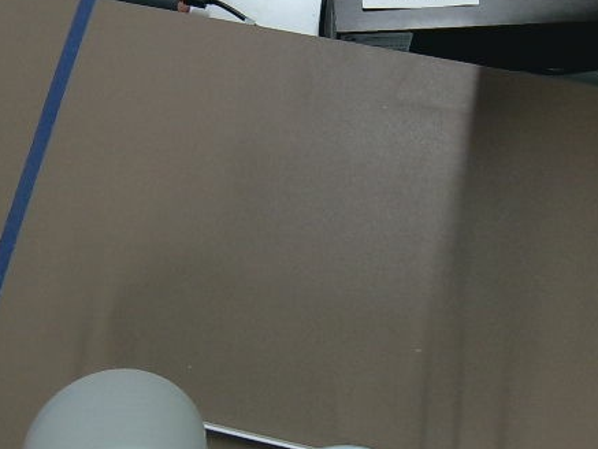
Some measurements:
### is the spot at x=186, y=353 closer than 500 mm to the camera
yes

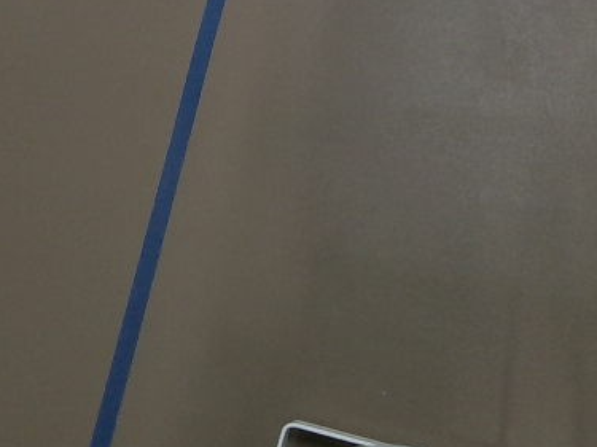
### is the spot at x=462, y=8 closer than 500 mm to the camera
yes

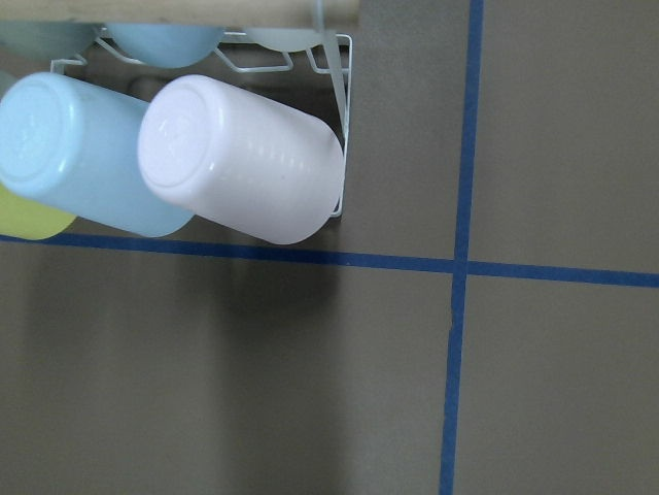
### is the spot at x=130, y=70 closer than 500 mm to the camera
yes

